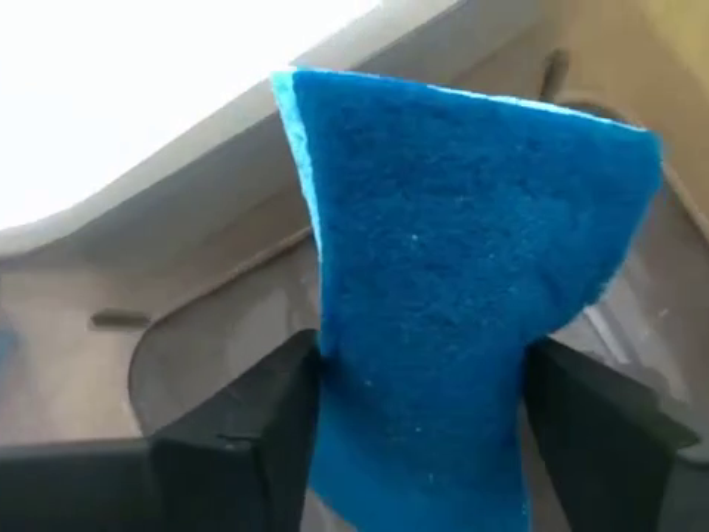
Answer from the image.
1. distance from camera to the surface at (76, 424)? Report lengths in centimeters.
16.2 centimeters.
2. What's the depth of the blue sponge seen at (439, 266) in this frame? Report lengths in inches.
3.5 inches.
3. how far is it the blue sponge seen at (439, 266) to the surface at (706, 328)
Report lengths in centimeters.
8.4 centimeters.
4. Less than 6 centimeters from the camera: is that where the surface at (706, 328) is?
No.
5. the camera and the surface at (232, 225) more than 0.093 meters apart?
Yes.
